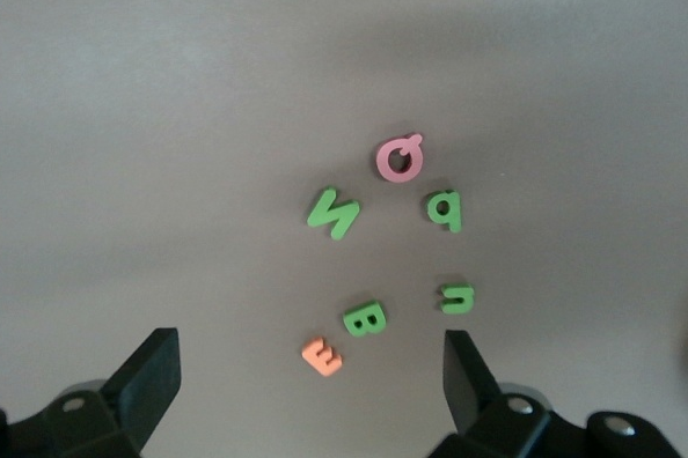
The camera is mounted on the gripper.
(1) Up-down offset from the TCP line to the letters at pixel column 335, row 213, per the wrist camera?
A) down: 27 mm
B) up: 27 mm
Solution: B
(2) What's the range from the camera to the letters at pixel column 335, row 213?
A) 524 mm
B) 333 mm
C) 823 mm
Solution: B
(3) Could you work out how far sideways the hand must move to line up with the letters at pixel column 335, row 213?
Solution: right: 7 mm
